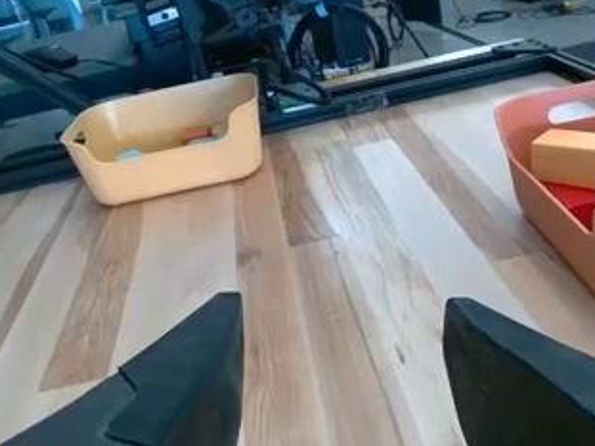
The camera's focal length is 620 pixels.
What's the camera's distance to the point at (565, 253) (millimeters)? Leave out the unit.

401

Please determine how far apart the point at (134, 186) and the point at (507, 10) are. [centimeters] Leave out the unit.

441.6

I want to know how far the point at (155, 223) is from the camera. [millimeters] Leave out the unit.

592

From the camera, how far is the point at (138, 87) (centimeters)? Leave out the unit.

101.7

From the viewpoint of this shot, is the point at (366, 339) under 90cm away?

Yes.

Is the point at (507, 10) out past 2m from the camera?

Yes.

